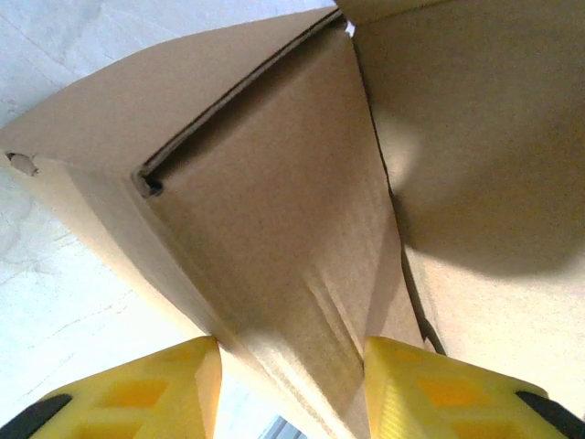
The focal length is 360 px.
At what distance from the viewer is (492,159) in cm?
6.6

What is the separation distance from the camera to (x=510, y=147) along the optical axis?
0.204 feet

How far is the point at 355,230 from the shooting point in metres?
0.083

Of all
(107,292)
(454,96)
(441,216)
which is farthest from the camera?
(107,292)

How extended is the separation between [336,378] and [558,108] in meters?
0.073

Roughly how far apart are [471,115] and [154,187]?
0.177 ft

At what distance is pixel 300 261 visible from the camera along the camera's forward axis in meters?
0.072

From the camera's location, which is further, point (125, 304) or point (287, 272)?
point (125, 304)

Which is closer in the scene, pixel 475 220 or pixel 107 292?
pixel 475 220

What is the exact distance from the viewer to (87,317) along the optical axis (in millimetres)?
180

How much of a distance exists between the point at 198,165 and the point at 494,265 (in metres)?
0.072

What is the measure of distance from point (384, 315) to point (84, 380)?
0.075m

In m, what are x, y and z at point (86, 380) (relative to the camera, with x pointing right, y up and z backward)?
(-0.039, -0.031, -0.069)

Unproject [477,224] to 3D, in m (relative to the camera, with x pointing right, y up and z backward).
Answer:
(0.042, -0.001, -0.079)

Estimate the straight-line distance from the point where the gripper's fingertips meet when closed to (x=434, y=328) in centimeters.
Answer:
6.0

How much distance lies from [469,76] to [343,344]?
0.213 ft

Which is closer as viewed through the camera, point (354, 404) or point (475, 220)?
point (475, 220)

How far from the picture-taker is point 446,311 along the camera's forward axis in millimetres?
111

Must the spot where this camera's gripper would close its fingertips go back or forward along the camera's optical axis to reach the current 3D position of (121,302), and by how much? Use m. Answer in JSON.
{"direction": "forward", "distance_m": 0.101}

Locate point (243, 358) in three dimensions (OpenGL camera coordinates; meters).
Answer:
(-0.010, -0.033, -0.085)

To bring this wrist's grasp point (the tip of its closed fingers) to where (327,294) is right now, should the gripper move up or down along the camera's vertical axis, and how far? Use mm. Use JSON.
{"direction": "up", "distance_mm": 19}

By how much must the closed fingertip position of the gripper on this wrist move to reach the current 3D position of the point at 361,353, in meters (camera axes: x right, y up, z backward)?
(0.019, -0.001, -0.004)

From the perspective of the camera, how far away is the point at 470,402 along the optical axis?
6.4 cm

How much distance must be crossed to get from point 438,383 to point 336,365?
2.6cm

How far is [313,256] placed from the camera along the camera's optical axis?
75 mm

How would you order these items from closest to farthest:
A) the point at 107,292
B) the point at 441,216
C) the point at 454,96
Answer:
the point at 454,96 < the point at 441,216 < the point at 107,292

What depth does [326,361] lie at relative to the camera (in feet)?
0.281
